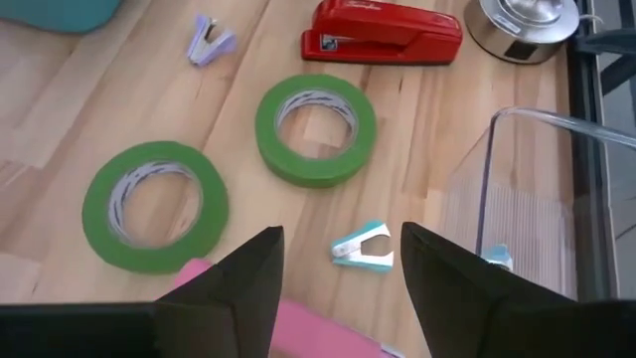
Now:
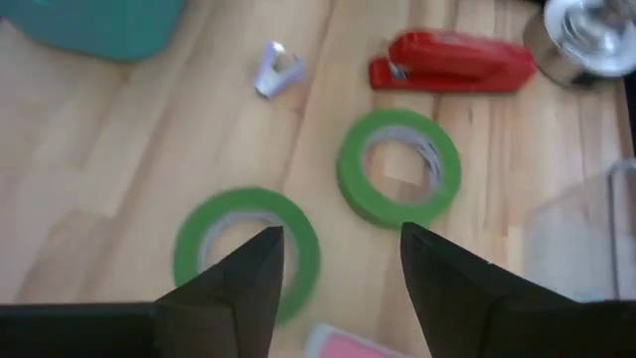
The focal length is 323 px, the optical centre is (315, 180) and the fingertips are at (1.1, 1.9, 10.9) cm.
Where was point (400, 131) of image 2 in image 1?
[322, 96]
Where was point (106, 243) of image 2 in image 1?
[32, 191]
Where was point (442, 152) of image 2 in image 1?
[359, 115]
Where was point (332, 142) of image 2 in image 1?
[254, 106]
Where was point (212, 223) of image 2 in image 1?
[125, 173]
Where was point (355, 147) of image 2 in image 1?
[271, 108]
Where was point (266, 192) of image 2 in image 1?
[179, 146]
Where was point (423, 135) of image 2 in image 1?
[342, 98]
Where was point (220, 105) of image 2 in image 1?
[153, 73]
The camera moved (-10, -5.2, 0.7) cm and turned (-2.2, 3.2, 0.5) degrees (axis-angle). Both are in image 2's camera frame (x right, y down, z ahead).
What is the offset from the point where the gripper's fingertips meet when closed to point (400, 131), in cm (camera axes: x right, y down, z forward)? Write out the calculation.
Same point in image 1: (322, 96)
Lens distortion: small
Without the rotation = (322, 96) rotated by (2.2, -3.2, -0.5) degrees = (303, 83)
Shift in x = 303 − 400 = -97 px
Pixels from centre = 303 − 315 = -12 px
Depth = (focal length × move right − pixels from centre × move ahead) ÷ shift = (323 × (-10) − (-12) × 0.7) ÷ (-97) = (-3230 − (-8.4)) ÷ (-97) = -3221.6 ÷ (-97) = 33.2 cm
Right of the camera = (x − centre x) × depth ÷ focal length = (400 − 315) × 33.2 ÷ 323 = 8.7 cm
Down from the camera = (y − centre y) × depth ÷ focal length = (131 − 180) × 33.2 ÷ 323 = -5.0 cm
Offset = (right, down, depth) − fingertips = (8.7, -5.0, 33.2) − (1.1, 1.9, 10.9) = (7.6, -6.9, 22.3) cm
Between the fingers? no
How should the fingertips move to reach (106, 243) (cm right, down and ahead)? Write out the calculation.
Same point in image 1: (32, 191)
Lens distortion: small
Without the rotation = (32, 191) rotated by (2.2, -3.2, -0.5) degrees = (-1, 182)
Shift in x = -1 − 106 = -107 px
Pixels from centre = -1 − 315 = -316 px
Depth = (focal length × move right − pixels from centre × move ahead) ÷ shift = (323 × (-10) − (-316) × 0.7) ÷ (-107) = (-3230 − (-221.2)) ÷ (-107) = -3008.8 ÷ (-107) = 28.1 cm
Right of the camera = (x − centre x) × depth ÷ focal length = (106 − 315) × 28.1 ÷ 323 = -18.2 cm
Down from the camera = (y − centre y) × depth ÷ focal length = (243 − 180) × 28.1 ÷ 323 = 5.5 cm
Offset = (right, down, depth) − fingertips = (-18.2, 5.5, 28.1) − (1.1, 1.9, 10.9) = (-19.3, 3.6, 17.2) cm
Between the fingers? no
